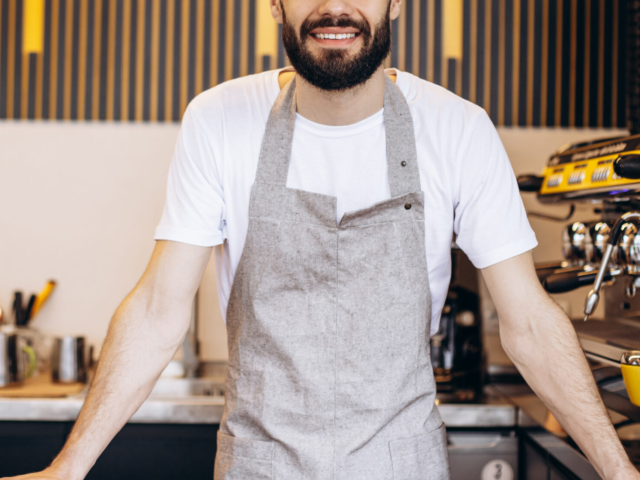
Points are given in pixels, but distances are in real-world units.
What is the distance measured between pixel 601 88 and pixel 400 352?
4.63 feet

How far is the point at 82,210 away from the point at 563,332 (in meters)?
1.56

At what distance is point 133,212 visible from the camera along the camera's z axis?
2.40m

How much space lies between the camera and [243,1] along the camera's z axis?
2405 mm

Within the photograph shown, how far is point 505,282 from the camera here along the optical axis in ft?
4.36

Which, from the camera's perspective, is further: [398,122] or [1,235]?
[1,235]

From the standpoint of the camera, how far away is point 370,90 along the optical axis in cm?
136

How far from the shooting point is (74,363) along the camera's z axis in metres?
2.18

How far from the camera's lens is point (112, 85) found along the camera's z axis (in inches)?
95.1

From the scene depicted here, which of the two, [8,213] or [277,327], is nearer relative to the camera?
[277,327]

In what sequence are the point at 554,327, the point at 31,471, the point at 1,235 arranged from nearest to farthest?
1. the point at 554,327
2. the point at 31,471
3. the point at 1,235

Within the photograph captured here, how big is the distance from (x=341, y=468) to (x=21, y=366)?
1.15m

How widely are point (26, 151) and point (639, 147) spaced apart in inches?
67.8

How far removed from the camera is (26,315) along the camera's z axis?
7.63 feet

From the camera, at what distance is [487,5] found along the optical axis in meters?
2.41

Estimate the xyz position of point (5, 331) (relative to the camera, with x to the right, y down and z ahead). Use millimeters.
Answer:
(-801, 234, 2122)

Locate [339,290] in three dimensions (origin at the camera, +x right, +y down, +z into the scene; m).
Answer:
(0.03, 0.08, 1.36)

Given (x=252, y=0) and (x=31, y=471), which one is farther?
(x=252, y=0)

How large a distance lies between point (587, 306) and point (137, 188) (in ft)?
4.67

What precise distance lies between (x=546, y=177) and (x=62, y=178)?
4.43 feet

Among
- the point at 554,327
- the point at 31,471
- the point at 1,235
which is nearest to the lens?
the point at 554,327

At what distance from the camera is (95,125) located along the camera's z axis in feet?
7.89

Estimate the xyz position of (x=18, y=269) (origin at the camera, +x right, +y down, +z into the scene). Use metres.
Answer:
(-0.87, 0.09, 2.39)
